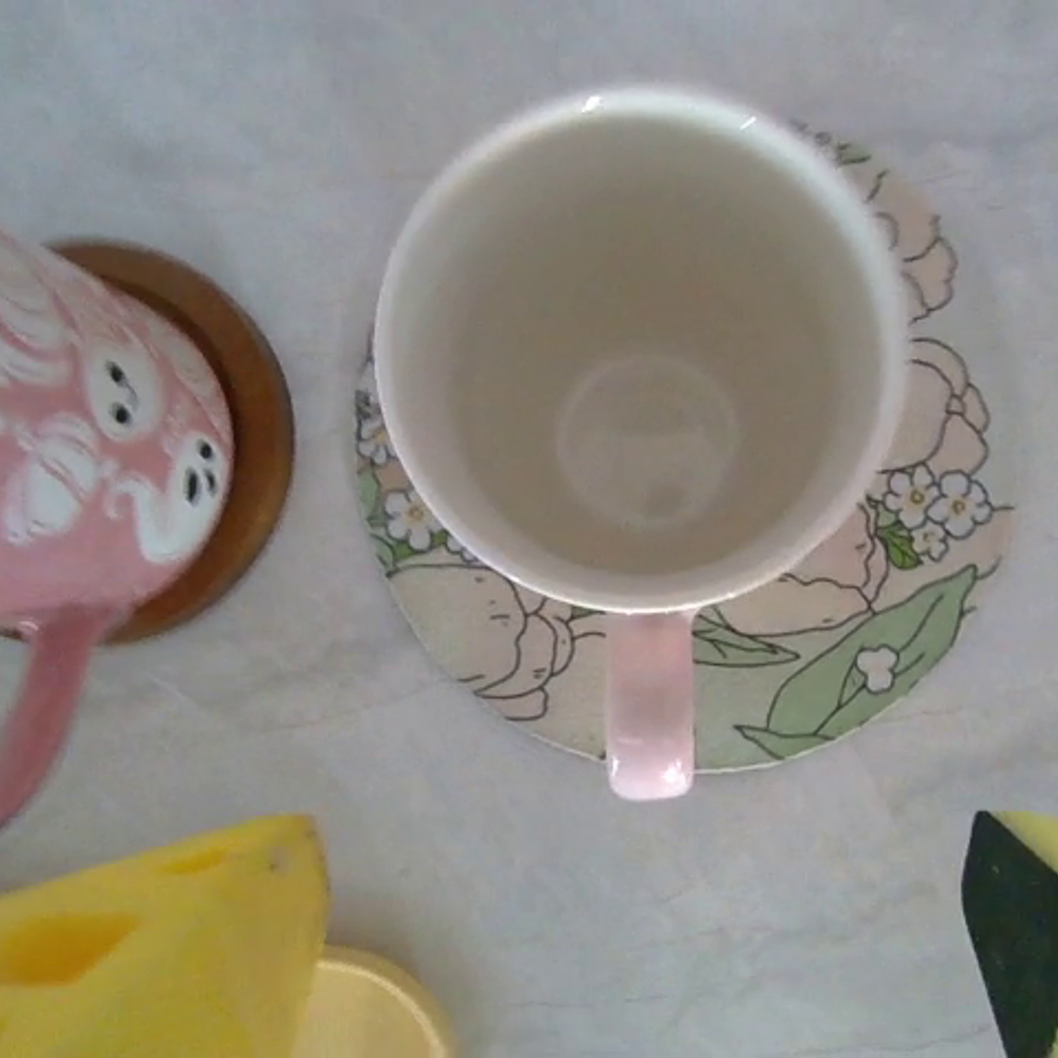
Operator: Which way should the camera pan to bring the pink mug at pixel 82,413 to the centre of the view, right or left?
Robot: Left.
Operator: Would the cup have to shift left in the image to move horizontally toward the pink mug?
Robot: Yes.
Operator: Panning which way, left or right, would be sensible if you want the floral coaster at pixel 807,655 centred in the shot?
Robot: Right.
